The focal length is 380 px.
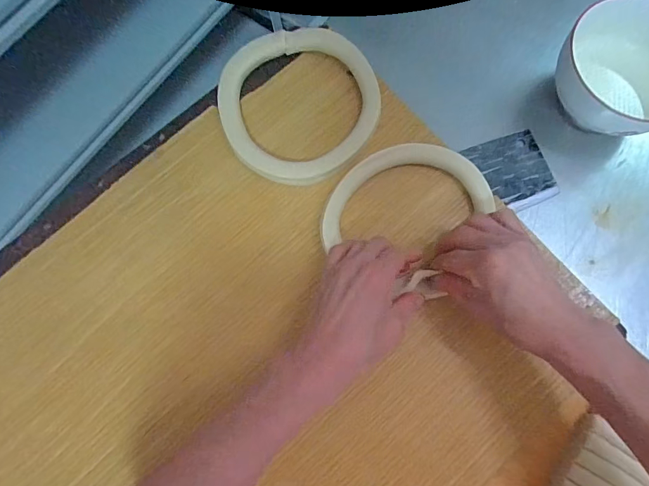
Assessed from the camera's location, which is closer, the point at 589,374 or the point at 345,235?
the point at 589,374

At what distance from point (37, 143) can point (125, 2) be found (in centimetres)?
41.1

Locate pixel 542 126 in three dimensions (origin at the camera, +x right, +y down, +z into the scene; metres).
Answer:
(0.242, -0.129, 0.406)

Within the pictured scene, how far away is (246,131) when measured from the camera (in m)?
0.405

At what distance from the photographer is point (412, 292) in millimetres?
341

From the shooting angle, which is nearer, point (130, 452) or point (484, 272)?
point (484, 272)

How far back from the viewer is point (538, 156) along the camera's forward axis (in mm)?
402

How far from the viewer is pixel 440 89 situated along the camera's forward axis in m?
0.733

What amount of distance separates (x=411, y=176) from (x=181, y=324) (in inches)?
10.65

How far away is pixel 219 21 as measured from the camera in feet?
3.954

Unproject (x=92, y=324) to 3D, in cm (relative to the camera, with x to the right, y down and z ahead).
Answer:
(-22.5, 8.0, 39.0)

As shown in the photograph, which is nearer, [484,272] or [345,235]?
[484,272]

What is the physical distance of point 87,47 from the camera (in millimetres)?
956

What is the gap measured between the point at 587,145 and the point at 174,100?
3.697 ft

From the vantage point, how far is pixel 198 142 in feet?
1.360

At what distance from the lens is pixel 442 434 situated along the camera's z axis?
0.340 meters

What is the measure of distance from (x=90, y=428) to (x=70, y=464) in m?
0.033

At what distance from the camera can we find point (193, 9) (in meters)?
1.118

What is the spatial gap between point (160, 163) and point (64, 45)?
0.752 metres

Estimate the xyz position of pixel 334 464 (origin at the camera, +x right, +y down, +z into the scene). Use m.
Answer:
(0.010, 0.200, 0.343)

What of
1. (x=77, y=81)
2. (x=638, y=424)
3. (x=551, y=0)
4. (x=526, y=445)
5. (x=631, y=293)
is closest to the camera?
(x=638, y=424)

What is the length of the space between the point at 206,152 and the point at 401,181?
207 millimetres

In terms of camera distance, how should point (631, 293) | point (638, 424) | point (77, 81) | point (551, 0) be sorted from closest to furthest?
point (638, 424) → point (631, 293) → point (551, 0) → point (77, 81)
